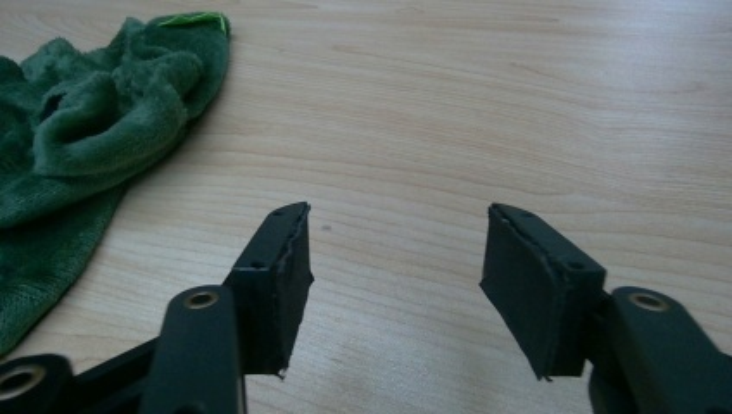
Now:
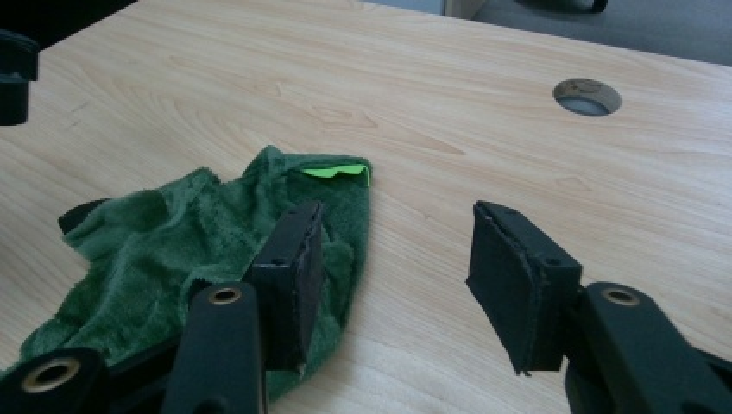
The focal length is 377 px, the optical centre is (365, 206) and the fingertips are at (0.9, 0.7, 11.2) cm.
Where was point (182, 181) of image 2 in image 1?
[38, 53]
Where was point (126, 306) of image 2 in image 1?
out of view
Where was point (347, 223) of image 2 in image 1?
[200, 51]
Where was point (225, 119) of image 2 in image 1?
[92, 20]
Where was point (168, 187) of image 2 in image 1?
[26, 62]
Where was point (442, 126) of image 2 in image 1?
out of view
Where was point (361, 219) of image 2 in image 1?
[215, 48]
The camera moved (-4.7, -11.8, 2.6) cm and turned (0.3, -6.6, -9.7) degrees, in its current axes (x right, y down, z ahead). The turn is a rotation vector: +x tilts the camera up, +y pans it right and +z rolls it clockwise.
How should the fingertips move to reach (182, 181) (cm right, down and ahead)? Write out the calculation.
Match in image 1: (38, 53)
Lens distortion: small
Without the rotation = (38, 53) rotated by (-0.3, 6.6, 9.7) degrees = (135, 23)
Disparity in y = 23 - 181 = -158 px
Pixels from centre = 23 - 206 = -183 px
Depth = (focal length · move down - pixels from centre · move ahead) / disparity = (377 · (-11.8) - (-183) · 2.6) / (-158) = (-4448.6 - (-475.8)) / (-158) = -3972.8 / (-158) = 25.1 cm
Right of the camera = (x - centre x) · depth / focal length = (182 - 365) · 25.1 / 377 = -12.2 cm
Down from the camera = (y - centre y) · depth / focal length = (181 - 206) · 25.1 / 377 = -1.7 cm
From the fingertips = (right, down, depth) - fingertips = (-12.2, -1.7, 25.1) - (0.9, 0.7, 11.2) = (-13.1, -2.4, 13.9) cm
Would the fingertips close on that exact spot? no
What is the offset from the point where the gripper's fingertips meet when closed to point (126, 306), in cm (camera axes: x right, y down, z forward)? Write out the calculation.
Match in image 1: out of view, so can't triangulate
Depth by eye ≈ 18.8 cm
Right of the camera = (x - centre x) · depth / focal length = (126 - 365) · 18.8 / 377 = -11.9 cm
Down from the camera = (y - centre y) · depth / focal length = (306 - 206) · 18.8 / 377 = 5.0 cm
From the fingertips = (right, down, depth) - fingertips = (-11.9, 5.0, 18.8) - (0.9, 0.7, 11.2) = (-12.8, 4.3, 7.6) cm
Would the fingertips close on that exact spot? no
